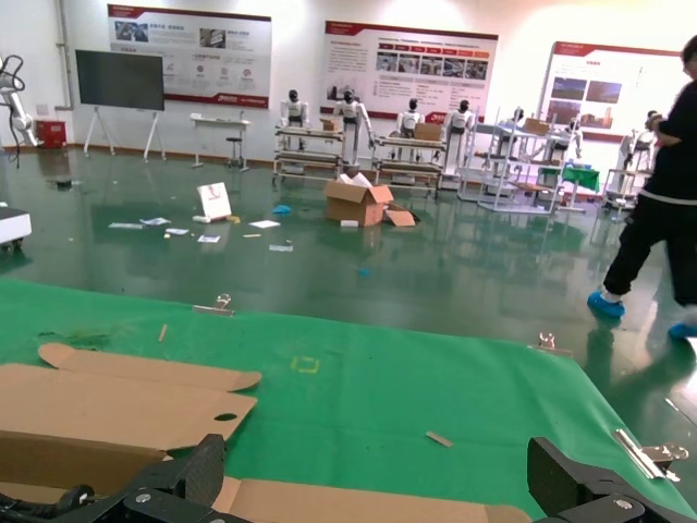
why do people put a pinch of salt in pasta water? It seasons the pasta as it cooks, so it tastes less bland.
Pick the nearer of the surface at column 322, row 121 and the surface at column 22, row 203. the surface at column 22, row 203
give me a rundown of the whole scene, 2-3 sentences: A table covered in green cloth is in the foreground, with an open cardboard box and dark gripper parts at the bottom edge. Beyond it is a shiny green floor scattered with papers and another open cardboard box. Humanoid robots and work benches stand along the back wall under large posters, and a person in dark clothes is on the right.
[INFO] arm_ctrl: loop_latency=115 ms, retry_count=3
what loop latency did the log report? The log reported a loop latency of 115 ms.
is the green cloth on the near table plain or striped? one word Plain
What's farther from the viewpoint: the lids seen at column 110, row 409 or the surface at column 472, row 353? the surface at column 472, row 353
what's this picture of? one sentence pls A robotics workspace seen over a cloth-covered table, with humanoid robots lined up at benches along the far wall and litter on the floor.
What is the depth value of the surface at column 502, row 47? No need to be exact. Write numbers in words. five hundred nine centimetres
what is distance of the surface at column 367, row 150 to the camera
No need to be exact. Write numbers in words. six hundred seven centimetres
